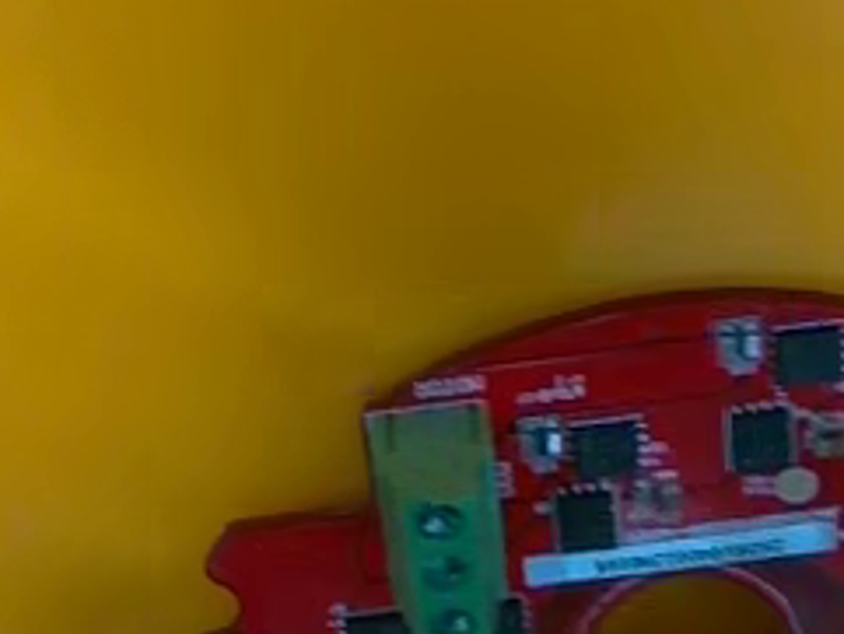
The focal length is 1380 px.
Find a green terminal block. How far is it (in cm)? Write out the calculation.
Position in the image: (439, 495)
Opposite edges: (386, 538), (501, 524)
Size in pixels = √((501 − 386)² + (538 − 524)²) = 116 px
Physical size ≈ 1.0 cm
Distance from the camera = focal length × physical size ÷ size in pixels = 1380 × 1.0 ÷ 116 = 11.9 cm
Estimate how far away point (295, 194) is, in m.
0.12
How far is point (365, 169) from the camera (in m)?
0.11
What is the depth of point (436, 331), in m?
0.12
